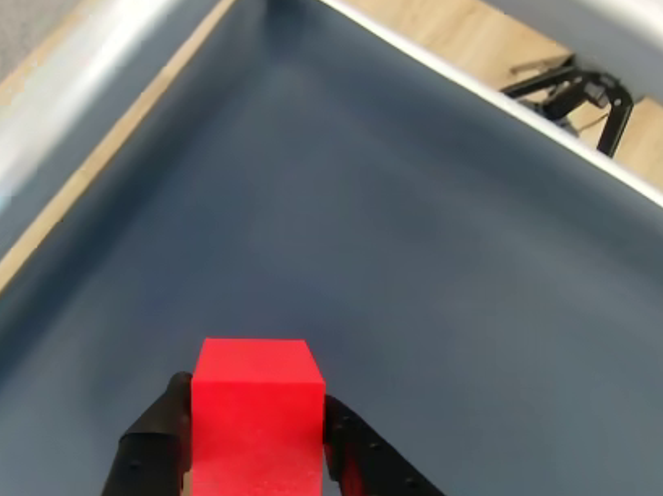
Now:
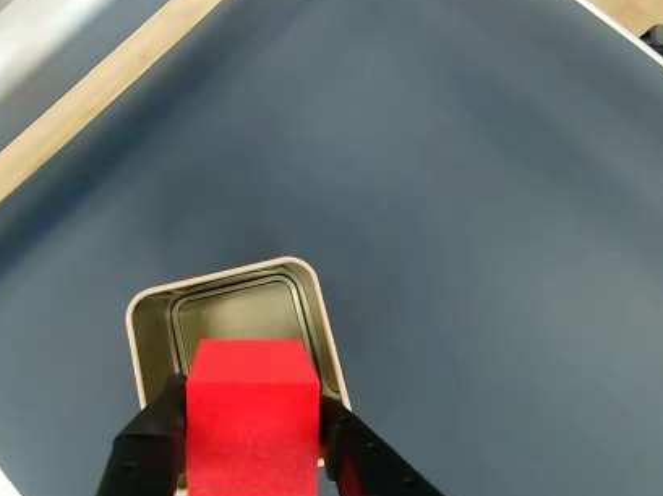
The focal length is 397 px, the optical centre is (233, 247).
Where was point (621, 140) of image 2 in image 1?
[555, 236]
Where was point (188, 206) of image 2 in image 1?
[138, 360]
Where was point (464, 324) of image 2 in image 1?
[423, 438]
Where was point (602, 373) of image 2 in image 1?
[563, 464]
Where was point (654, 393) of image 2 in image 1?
[615, 475]
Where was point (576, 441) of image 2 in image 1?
out of view
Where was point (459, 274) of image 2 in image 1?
[412, 390]
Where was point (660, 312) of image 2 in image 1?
[613, 398]
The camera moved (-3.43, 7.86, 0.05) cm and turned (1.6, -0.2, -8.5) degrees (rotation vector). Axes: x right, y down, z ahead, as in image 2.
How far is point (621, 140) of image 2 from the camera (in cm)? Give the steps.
In image 1: (555, 236)
Lens distortion: small
Corrected for the turn = (555, 236) rotated by (-1.6, 0.2, 8.5) degrees = (555, 295)
Shift in y = 295 - 140 = 155 px
Pixels from centre = 295 - 247 = 48 px
Depth = (focal length * move down - pixels from centre * move ahead) / shift = (397 * 7.86 - 48 * 0.05) / 155 = (3120.42 - 2.4) / 155 = 3118.02 / 155 = 20.1 cm
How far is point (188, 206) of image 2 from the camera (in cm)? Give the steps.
In image 1: (138, 360)
Lens distortion: small
Corrected for the turn = (138, 360) rotated by (-1.6, 0.2, 8.5) degrees = (122, 357)
Shift in y = 357 - 206 = 151 px
Pixels from centre = 357 - 247 = 110 px
Depth = (focal length * move down - pixels from centre * move ahead) / shift = (397 * 7.86 - 110 * 0.05) / 151 = (3120.42 - 5.5) / 151 = 3114.92 / 151 = 20.6 cm
